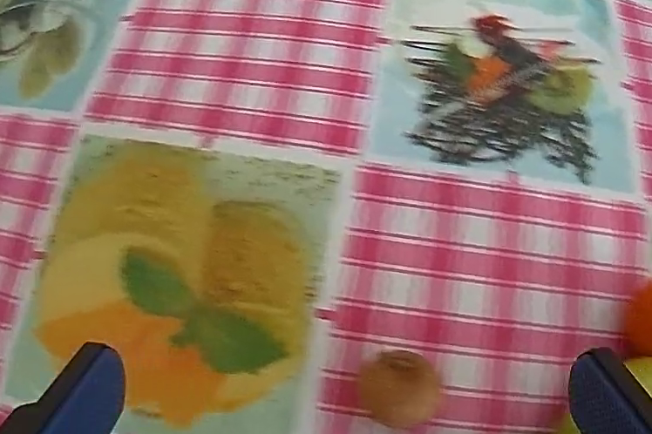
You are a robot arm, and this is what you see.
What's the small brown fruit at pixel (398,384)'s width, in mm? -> 26 mm.
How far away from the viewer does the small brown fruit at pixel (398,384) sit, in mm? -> 154 mm.
